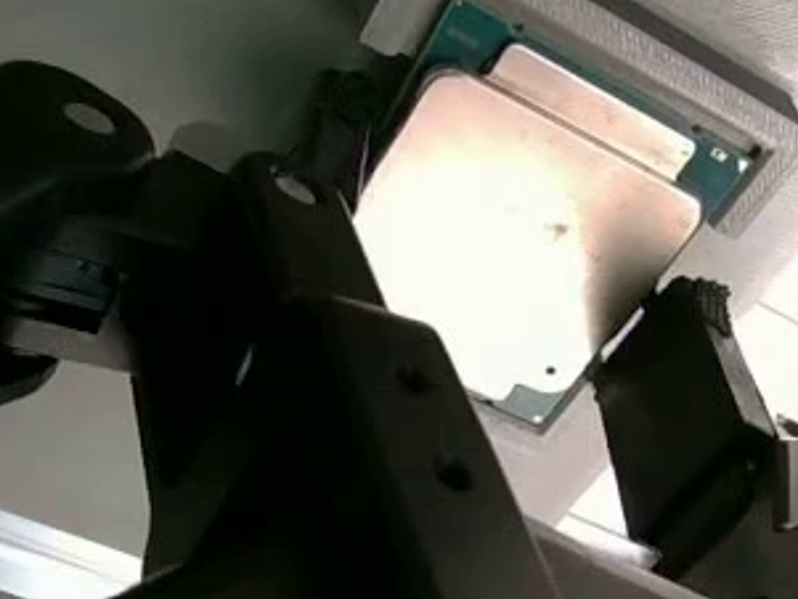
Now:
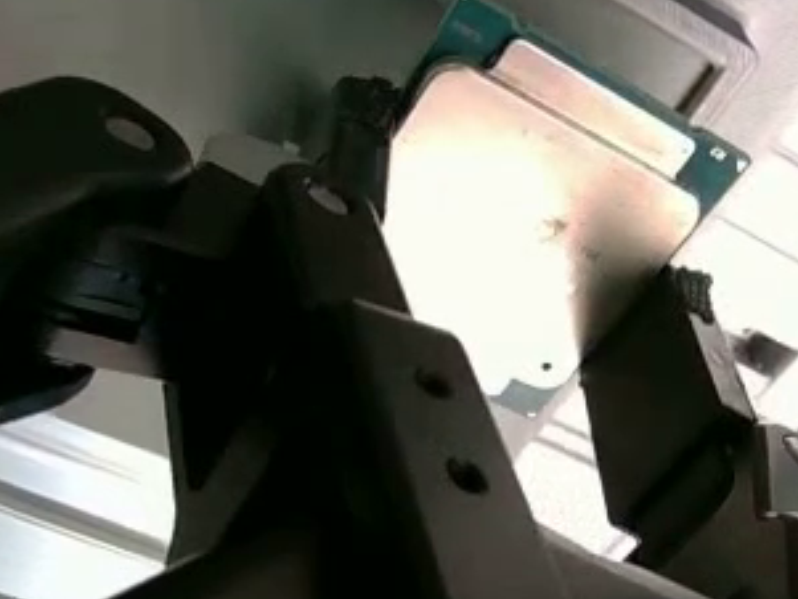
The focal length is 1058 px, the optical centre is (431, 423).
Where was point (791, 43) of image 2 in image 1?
out of view
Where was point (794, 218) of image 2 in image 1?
out of view
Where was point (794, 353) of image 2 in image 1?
out of view
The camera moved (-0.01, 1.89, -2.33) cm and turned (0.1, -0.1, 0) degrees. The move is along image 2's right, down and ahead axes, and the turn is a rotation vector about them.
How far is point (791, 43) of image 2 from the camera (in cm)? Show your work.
Match in image 1: out of view, so can't triangulate
Estimated depth ≈ 16.9 cm
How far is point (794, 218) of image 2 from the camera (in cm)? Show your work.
Match in image 1: out of view, so can't triangulate
Estimated depth ≈ 19.8 cm
